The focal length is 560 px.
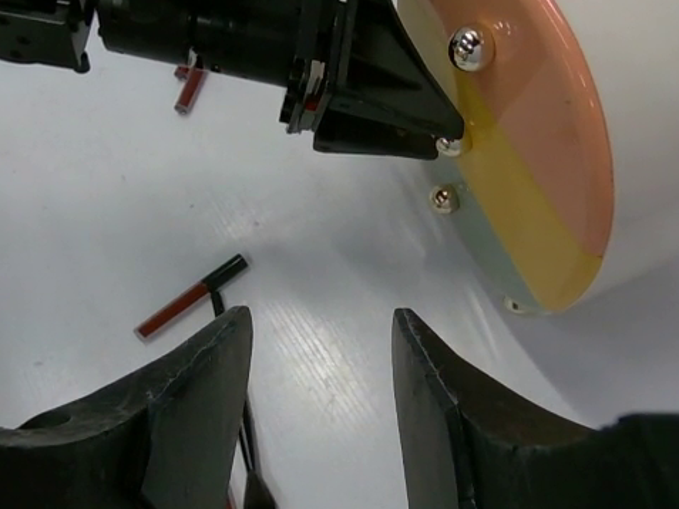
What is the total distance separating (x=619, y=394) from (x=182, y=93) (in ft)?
1.497

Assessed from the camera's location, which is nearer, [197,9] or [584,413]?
[197,9]

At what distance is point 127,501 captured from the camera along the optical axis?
68 mm

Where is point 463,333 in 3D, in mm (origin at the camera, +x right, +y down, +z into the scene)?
(93, 59, 421)

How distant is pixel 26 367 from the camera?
45.0 centimetres

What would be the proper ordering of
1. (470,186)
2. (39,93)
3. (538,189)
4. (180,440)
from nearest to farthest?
(180,440) < (538,189) < (470,186) < (39,93)

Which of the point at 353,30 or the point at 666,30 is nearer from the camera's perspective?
the point at 666,30

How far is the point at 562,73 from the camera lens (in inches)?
8.73

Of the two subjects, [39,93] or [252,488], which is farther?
[39,93]

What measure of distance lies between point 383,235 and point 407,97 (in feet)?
0.566

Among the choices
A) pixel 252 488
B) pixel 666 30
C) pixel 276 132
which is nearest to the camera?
pixel 666 30

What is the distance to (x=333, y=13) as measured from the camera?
294 millimetres

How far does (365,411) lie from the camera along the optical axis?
40.6cm

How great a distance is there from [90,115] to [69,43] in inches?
11.32

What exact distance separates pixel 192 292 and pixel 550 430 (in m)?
0.406

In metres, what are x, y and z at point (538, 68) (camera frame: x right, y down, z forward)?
(0.084, -0.078, 0.233)

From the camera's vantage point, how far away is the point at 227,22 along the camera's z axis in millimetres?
293

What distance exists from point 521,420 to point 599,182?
0.610 ft

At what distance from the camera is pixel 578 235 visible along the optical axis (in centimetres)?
25.6

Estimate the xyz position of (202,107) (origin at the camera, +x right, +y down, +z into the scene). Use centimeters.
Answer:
(-13.2, -14.2, 53.8)

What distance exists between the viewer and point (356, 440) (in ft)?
1.308

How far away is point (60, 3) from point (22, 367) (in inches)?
11.87

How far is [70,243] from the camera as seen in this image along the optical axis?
493 mm
